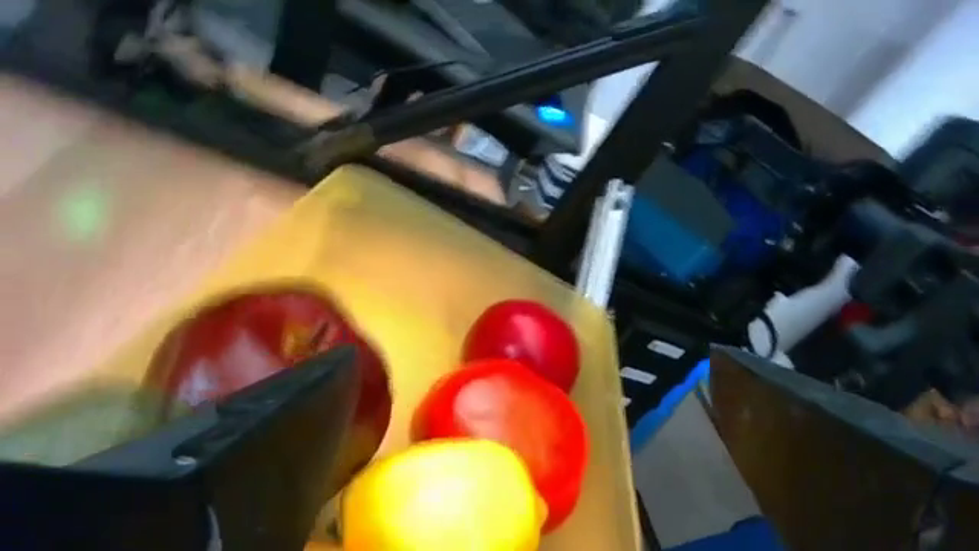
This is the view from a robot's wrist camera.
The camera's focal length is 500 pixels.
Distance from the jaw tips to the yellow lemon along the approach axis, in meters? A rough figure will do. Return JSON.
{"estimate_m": 0.02}
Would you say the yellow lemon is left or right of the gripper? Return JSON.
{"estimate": "left"}
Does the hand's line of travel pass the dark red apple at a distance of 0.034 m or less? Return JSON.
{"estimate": false}
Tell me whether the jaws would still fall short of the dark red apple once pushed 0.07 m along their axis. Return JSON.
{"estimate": false}
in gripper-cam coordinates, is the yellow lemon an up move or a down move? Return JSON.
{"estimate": "down"}
